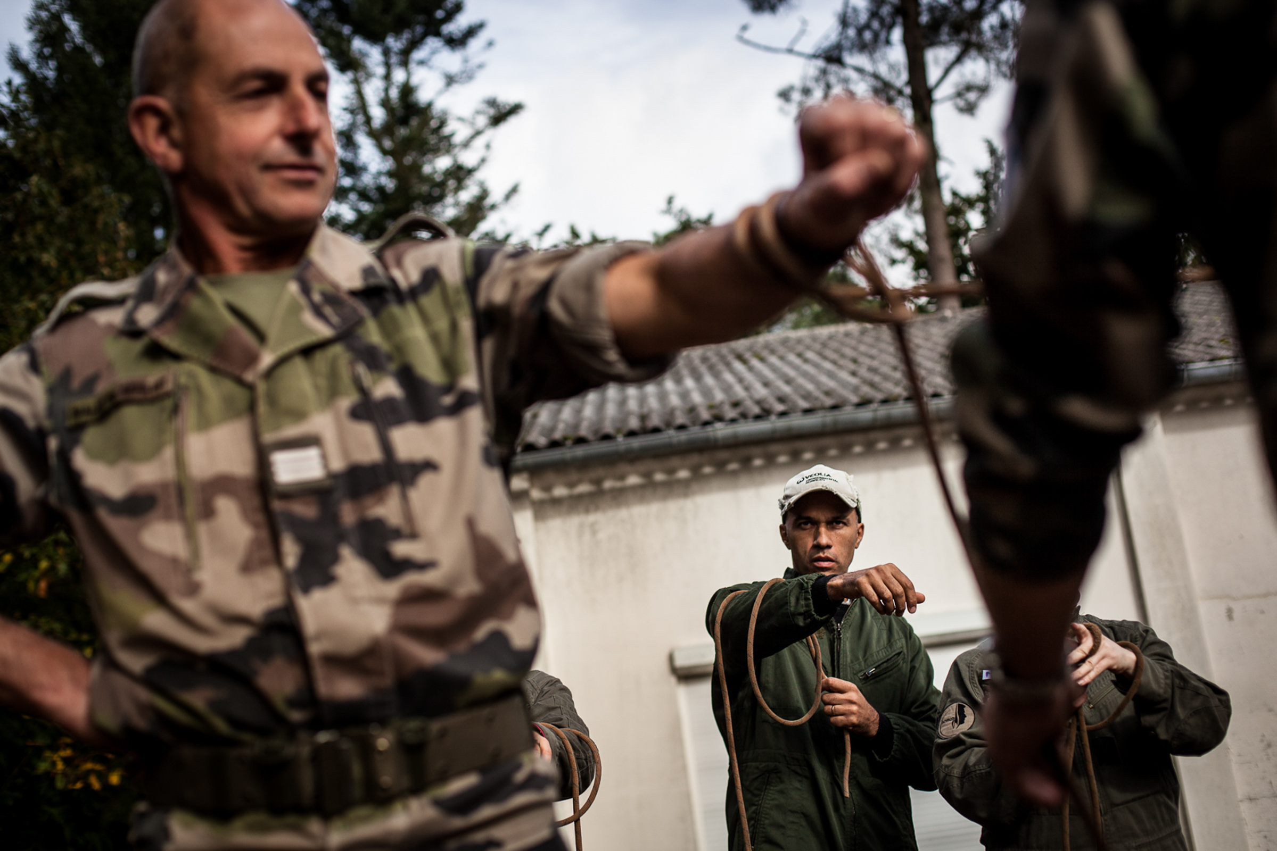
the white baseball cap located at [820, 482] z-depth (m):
4.09
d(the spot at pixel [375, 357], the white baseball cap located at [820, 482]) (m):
2.13
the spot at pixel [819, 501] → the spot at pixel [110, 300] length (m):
2.24
